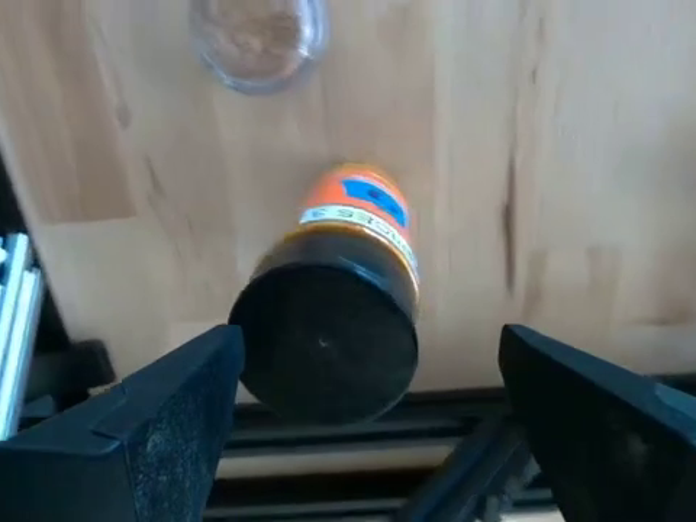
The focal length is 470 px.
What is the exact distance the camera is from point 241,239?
0.210 metres

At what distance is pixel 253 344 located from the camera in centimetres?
11.1

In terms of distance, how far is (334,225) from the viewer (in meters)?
0.128

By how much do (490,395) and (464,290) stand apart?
6.0cm

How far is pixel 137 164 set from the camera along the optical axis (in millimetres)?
193

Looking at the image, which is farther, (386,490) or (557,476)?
(386,490)

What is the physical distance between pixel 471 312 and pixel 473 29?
0.125 meters

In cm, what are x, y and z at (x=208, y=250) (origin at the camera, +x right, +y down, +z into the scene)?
(-6.4, -0.5, 21.1)

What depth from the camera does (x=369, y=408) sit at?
11.5 cm

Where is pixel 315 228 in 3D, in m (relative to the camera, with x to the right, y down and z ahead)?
(-0.009, -0.009, 0.127)

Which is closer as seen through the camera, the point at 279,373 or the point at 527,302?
the point at 279,373

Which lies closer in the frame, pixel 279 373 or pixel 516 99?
pixel 279 373

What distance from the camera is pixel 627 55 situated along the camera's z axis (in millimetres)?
190

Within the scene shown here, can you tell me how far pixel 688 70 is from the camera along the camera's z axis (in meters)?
0.194

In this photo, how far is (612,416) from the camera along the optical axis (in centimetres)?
7.2

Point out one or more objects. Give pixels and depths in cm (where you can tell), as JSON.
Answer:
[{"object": "black cap", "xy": [334, 326], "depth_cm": 10.9}, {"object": "clear jar", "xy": [258, 35]}]

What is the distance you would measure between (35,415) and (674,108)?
32.0 cm

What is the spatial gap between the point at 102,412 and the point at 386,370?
65 mm
